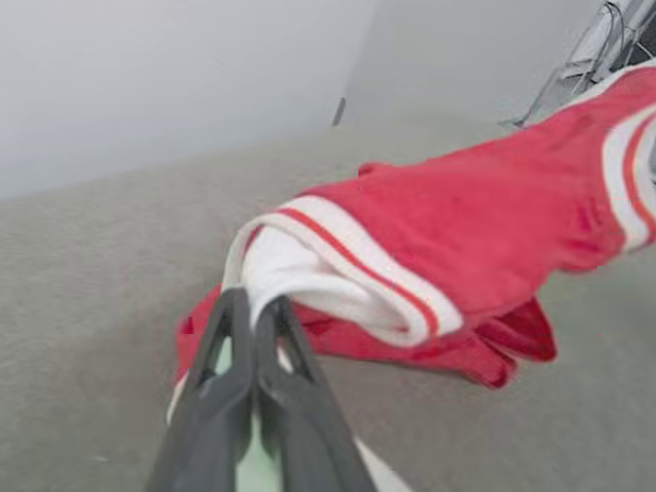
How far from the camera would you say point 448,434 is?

285 mm

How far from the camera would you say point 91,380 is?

240 mm

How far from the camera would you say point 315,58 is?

618 mm

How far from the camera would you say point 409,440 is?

275 mm

